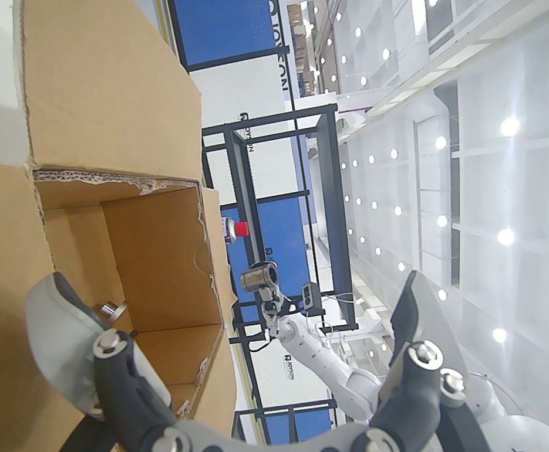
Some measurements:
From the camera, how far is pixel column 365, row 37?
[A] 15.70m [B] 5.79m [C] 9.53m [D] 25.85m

[B] 5.79m

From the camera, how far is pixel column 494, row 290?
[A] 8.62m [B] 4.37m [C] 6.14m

[B] 4.37m

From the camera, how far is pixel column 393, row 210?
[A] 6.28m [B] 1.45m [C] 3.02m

[A] 6.28m

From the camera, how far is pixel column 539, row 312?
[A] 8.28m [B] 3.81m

[B] 3.81m

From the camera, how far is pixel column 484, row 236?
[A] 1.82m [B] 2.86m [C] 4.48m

[C] 4.48m

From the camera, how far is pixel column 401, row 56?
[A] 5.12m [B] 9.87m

[A] 5.12m

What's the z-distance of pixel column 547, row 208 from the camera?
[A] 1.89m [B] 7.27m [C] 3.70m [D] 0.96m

[C] 3.70m

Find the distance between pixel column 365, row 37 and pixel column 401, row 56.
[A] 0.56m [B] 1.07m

[B] 1.07m

